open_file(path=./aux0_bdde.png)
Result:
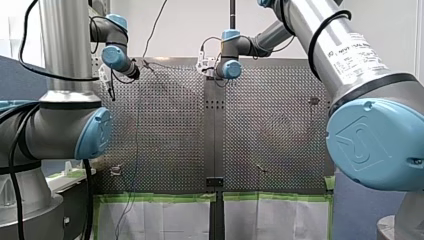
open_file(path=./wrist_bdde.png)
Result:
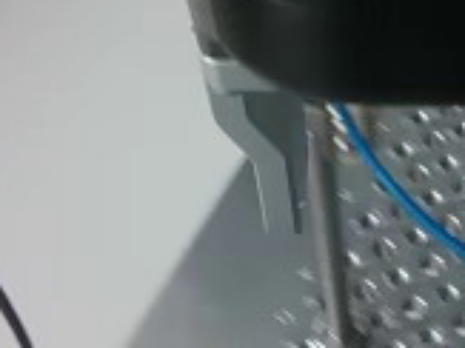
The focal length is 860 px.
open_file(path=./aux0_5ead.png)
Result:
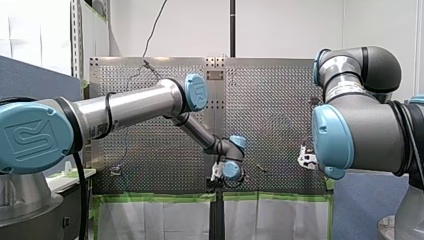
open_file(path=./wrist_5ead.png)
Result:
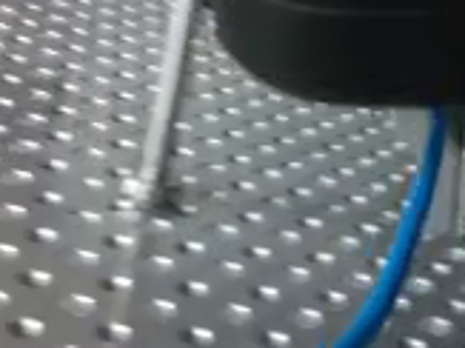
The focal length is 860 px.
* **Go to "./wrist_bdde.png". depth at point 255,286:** 331 mm
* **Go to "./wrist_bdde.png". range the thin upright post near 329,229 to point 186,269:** 97 mm
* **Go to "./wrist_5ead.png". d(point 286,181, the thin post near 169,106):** 59 mm
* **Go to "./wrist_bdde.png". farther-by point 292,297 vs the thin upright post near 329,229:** 68 mm
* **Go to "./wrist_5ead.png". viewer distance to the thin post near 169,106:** 267 mm
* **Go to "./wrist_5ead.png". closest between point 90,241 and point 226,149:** Point 90,241
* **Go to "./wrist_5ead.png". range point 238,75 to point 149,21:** 61 mm
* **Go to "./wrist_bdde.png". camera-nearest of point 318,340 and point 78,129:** Point 318,340
